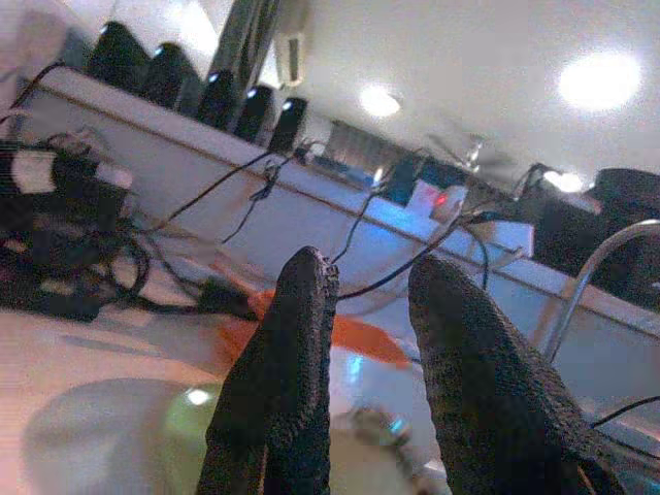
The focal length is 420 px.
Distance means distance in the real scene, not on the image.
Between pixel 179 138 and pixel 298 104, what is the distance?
0.207 metres

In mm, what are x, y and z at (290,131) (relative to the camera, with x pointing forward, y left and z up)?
(703, 62, 204)

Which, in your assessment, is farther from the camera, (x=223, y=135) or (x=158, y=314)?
(x=223, y=135)

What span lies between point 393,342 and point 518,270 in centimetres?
30.0

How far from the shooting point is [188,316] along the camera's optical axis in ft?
1.674

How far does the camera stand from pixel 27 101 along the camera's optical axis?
2.103 feet

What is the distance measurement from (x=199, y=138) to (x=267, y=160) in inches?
4.39

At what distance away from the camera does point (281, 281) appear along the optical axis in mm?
89

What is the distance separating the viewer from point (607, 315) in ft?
2.328

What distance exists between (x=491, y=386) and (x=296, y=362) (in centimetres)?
3.0

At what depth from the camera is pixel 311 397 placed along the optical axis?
0.060 meters

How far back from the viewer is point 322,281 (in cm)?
8.8

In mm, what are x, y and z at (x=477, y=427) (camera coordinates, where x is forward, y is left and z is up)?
(63, -24, -27)

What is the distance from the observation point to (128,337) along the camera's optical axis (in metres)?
0.400

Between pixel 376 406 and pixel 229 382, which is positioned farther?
pixel 376 406

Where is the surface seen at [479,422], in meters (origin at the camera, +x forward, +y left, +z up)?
(0.063, -0.024, -0.027)

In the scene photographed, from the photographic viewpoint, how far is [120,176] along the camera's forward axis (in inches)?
23.03

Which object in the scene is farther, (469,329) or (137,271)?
(137,271)

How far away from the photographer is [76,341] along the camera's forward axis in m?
0.353

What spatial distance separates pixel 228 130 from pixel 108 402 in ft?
1.812

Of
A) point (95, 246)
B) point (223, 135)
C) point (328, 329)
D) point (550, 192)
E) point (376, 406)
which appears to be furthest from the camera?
point (550, 192)

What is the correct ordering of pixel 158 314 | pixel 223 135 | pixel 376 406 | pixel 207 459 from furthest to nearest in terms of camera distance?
pixel 223 135 → pixel 158 314 → pixel 376 406 → pixel 207 459

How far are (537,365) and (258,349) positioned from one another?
0.045m
